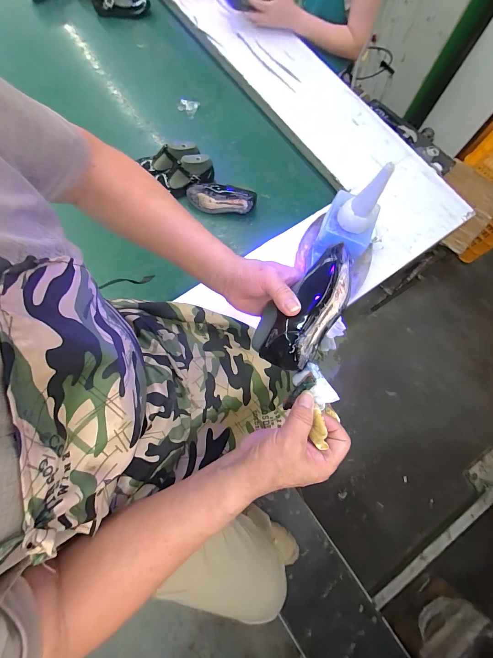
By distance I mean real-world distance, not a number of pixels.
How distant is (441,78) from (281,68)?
3.091 feet

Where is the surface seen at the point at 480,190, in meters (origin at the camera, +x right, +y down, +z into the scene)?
(0.853, -0.504, 1.062)

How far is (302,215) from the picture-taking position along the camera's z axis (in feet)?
2.60

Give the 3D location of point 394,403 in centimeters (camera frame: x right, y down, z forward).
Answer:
(70.8, 35.8, 139.4)

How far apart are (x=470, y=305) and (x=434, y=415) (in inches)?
25.25

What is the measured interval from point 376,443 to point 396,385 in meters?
0.29

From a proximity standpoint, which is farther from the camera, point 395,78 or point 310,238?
point 395,78

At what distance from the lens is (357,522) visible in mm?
1237

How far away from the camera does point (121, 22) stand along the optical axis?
1021 millimetres

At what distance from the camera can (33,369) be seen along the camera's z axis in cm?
20.4

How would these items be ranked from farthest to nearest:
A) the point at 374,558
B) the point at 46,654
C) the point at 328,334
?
the point at 374,558, the point at 328,334, the point at 46,654

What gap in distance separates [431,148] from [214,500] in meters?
1.25

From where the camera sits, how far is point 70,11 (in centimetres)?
101.4

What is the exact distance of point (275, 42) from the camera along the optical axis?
94.7 centimetres

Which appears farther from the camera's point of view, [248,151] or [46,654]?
[248,151]

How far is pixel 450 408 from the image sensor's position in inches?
55.85

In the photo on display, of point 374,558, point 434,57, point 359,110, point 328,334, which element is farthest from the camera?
point 434,57

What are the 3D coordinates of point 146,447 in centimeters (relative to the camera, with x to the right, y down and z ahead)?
(-14.0, 16.5, 40.5)

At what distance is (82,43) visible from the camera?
41.60 inches

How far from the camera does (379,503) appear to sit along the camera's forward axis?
1.27 meters

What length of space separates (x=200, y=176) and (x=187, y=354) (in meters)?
0.53

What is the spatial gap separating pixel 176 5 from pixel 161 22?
3.06 inches

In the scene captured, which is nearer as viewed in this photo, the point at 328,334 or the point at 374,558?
the point at 328,334
